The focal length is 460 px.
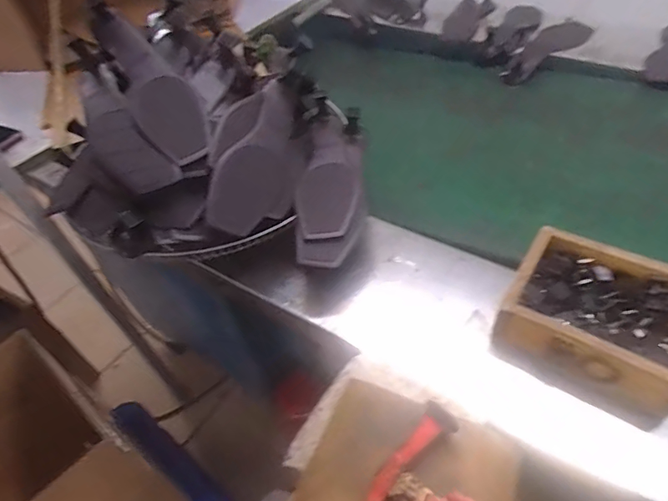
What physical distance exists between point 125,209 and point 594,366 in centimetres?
53.3

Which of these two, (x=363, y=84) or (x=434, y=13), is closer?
(x=434, y=13)

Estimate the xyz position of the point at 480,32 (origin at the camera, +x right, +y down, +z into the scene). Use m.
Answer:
(0.321, -0.476, 1.011)

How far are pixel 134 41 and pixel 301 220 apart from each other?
0.322 metres

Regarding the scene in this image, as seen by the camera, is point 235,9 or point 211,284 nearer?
point 235,9

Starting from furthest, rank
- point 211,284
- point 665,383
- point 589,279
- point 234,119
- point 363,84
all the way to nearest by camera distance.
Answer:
point 211,284 → point 363,84 → point 234,119 → point 589,279 → point 665,383

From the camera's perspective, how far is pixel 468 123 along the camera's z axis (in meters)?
0.841

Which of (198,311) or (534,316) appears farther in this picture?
(198,311)

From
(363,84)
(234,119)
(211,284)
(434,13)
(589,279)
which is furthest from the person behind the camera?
(211,284)

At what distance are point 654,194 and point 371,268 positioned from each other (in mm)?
439

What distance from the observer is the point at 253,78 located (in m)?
0.601

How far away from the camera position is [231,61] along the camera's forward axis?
2.031 feet

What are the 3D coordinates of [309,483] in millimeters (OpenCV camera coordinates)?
(-22, 209, 417)

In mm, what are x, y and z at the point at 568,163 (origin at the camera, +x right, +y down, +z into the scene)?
(381, -142, 747)

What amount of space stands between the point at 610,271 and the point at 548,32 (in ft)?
2.197

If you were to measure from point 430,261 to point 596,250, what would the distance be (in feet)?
0.639

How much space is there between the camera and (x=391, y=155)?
2.725 feet

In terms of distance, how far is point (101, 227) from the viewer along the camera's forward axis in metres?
0.575

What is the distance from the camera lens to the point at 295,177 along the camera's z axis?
61.2 cm

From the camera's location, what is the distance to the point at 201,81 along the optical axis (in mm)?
606

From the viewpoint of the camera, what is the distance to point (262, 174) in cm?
58.8

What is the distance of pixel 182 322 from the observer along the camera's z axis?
1415 mm

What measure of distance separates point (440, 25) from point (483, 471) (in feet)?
3.252
